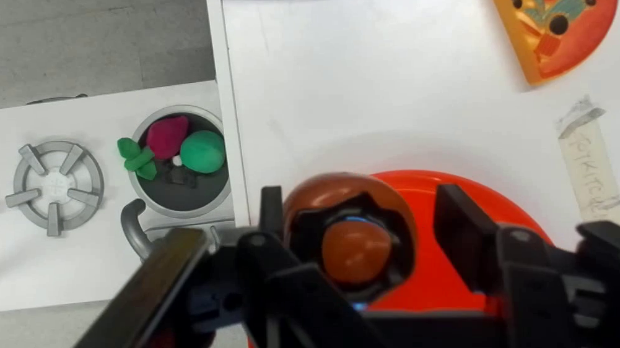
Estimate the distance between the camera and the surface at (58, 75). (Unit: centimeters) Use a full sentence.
The camera sees the surface at (58, 75) at a depth of 109.0 centimetres.
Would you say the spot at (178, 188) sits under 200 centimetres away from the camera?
yes
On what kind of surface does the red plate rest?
The red plate rests on a smooth white surface.
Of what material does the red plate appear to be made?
The red plate appears to be made of plastic.
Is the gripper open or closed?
The gripper is open, with its black fingers spread apart.
